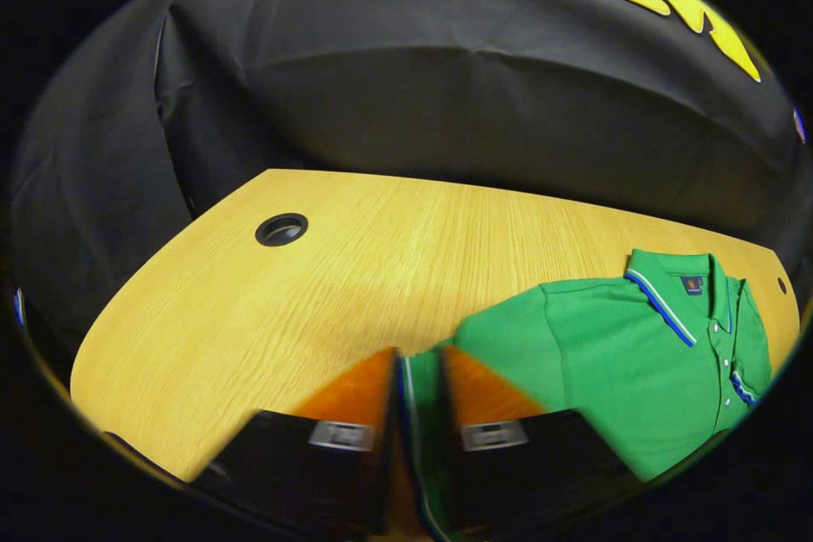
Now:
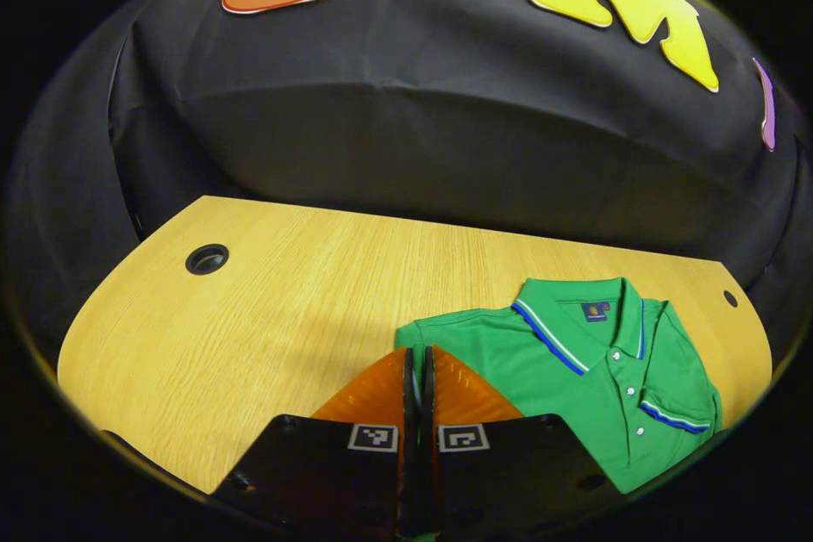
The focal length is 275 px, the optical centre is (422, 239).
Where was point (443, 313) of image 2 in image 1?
[563, 283]
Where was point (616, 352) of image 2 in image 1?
[715, 325]
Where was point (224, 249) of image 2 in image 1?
[302, 218]
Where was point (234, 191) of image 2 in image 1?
[306, 163]
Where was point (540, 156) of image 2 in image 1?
[630, 129]
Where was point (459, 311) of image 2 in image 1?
[580, 279]
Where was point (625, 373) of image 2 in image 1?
[721, 345]
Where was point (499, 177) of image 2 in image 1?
[594, 148]
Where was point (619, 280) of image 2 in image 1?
[707, 256]
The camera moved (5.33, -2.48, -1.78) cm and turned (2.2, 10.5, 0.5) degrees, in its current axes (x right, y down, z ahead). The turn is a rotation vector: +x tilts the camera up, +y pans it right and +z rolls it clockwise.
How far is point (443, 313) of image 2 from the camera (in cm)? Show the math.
Match in image 1: (563, 283)
Lens distortion: too large to triangulate
Estimated depth: about 21.8 cm
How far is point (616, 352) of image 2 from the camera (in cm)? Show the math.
Match in image 1: (715, 325)
Lens distortion: too large to triangulate
Estimated depth: about 17.7 cm
